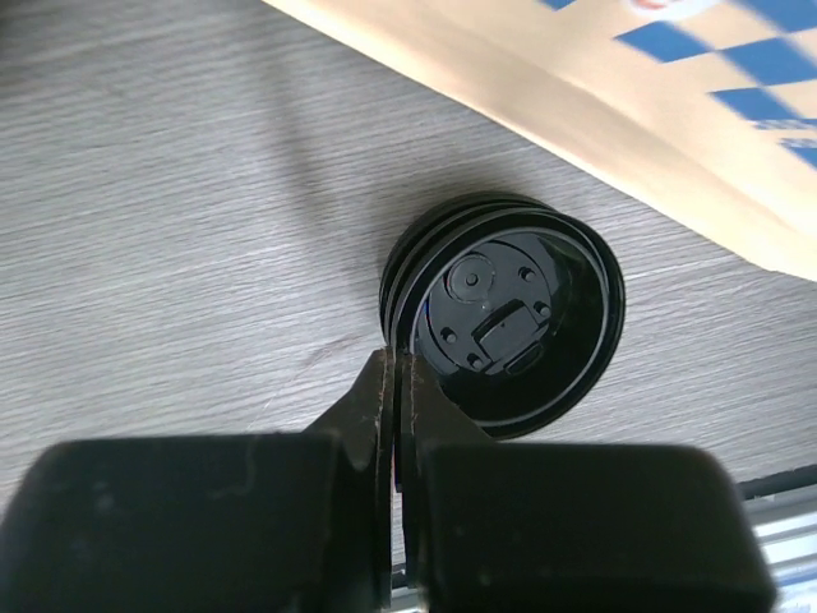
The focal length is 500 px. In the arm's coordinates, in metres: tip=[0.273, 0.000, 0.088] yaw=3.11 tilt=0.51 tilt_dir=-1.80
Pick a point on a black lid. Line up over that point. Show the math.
Black lid: at (501, 287)
Spot straight below the gripper: (394, 331)
Error right in the picture ≈ 0.042 m
Error up in the picture ≈ 0.009 m
Picture right, in the arm's axes = (cos(yaw), sin(yaw)) = (cos(3.11), sin(3.11)) = (-1.000, 0.032)
Picture up, in the arm's axes = (-sin(yaw), cos(yaw)) = (-0.032, -1.000)
Move = error right × picture right + error up × picture up = 0.042 × (-1.000, 0.032) + 0.009 × (-0.032, -1.000) = (-0.042, -0.008) m
New position = tip + move = (0.273, 0.000) + (-0.042, -0.008) = (0.231, -0.008) m
Distance to move = √((-0.042)² + (-0.008)²) = 0.043 m
Lined up to begin with (within 0.02 m)? 0.043 ≥ 0.02, so no
